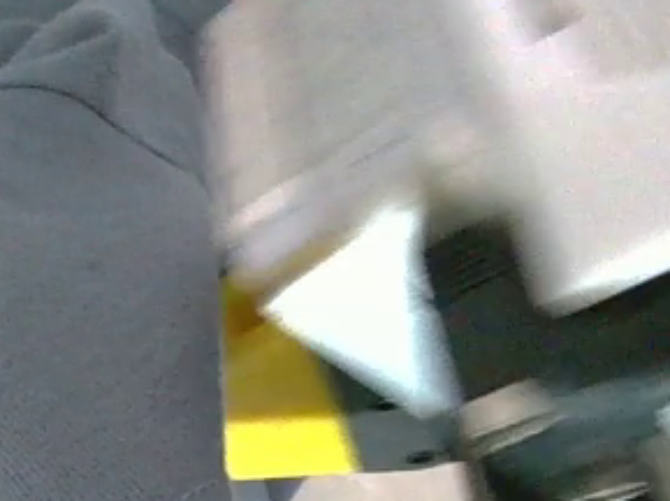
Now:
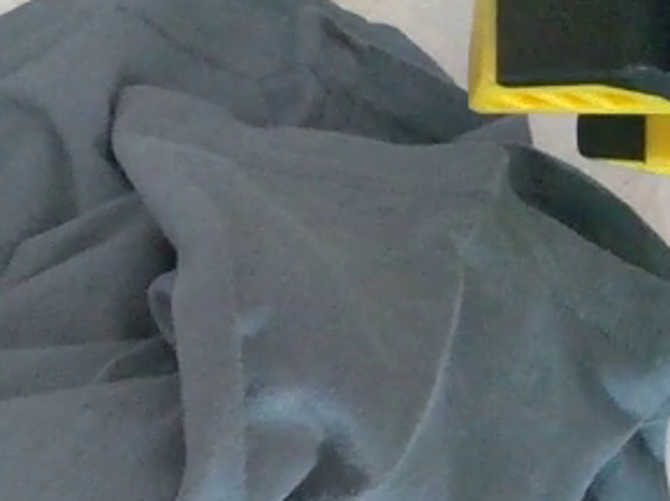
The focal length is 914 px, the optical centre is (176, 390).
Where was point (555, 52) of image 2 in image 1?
moved
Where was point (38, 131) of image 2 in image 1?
out of view
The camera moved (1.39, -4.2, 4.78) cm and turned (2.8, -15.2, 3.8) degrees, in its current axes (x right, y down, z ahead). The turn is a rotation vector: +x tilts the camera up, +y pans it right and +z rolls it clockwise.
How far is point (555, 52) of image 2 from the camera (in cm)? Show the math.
Match in image 1: it moved, so can't triangulate
Depth ≈ 18.1 cm
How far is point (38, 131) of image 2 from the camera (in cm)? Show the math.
Match in image 1: out of view, so can't triangulate
Depth ≈ 27.5 cm
